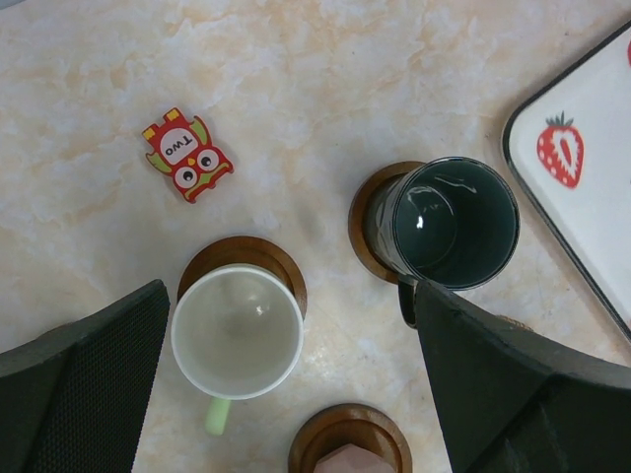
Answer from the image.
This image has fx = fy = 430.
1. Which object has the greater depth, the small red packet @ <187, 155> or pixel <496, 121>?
Pixel <496, 121>.
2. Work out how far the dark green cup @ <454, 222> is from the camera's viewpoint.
About 38.0 centimeters.
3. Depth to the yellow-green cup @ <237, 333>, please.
About 35.6 centimeters.
